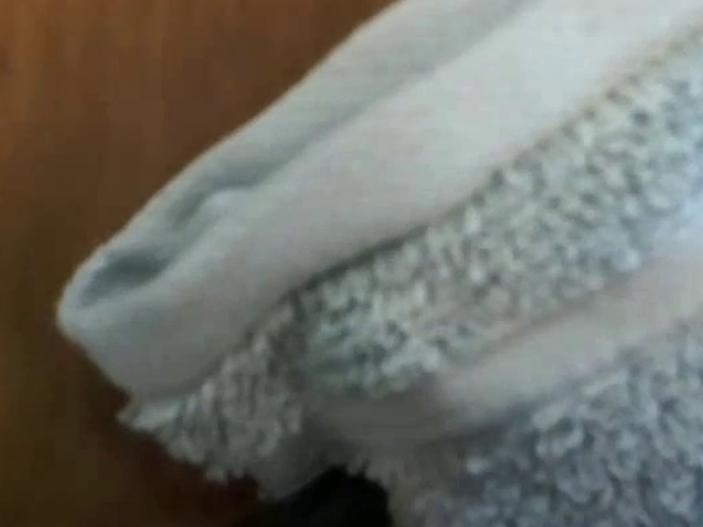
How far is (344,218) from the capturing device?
0.349 ft

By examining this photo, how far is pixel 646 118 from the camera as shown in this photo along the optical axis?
10.5 cm

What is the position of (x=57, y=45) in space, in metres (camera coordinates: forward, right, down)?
(0.113, -0.033, -0.025)

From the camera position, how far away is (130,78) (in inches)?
4.57

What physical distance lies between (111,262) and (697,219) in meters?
0.066

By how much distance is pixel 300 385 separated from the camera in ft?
0.376

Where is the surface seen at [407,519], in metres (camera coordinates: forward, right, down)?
(0.122, 0.007, 0.033)

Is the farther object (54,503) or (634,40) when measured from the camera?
(54,503)

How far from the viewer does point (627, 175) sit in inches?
4.11

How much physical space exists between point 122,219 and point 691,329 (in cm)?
6.9

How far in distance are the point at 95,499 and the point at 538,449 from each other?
0.058 metres

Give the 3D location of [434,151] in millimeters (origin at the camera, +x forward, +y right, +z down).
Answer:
(105, 9, -12)

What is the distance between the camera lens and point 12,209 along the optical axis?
0.117m

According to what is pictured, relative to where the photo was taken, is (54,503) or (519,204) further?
(54,503)

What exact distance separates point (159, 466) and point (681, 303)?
0.229ft

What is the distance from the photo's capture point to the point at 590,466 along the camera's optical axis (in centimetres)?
11.3

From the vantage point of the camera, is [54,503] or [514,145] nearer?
[514,145]

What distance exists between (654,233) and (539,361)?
1.9 centimetres

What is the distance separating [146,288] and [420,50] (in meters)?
0.040

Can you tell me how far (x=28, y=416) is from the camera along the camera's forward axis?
0.123m

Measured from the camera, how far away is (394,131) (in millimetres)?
105
